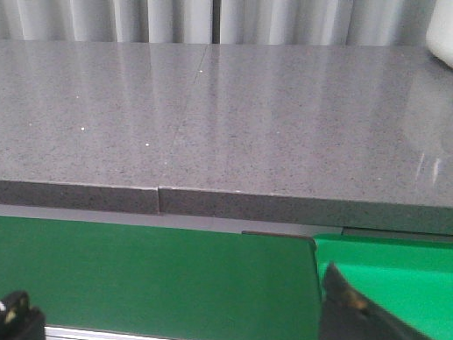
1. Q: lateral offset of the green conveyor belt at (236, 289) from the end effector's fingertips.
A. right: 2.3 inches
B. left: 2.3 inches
A
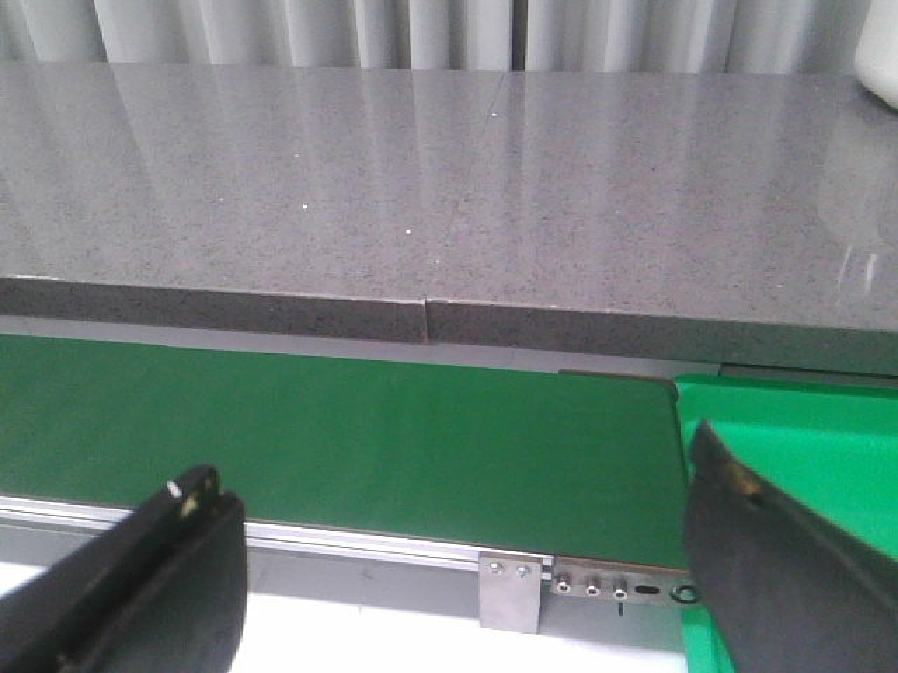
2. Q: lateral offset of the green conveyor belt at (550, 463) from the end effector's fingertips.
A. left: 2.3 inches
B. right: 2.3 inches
B
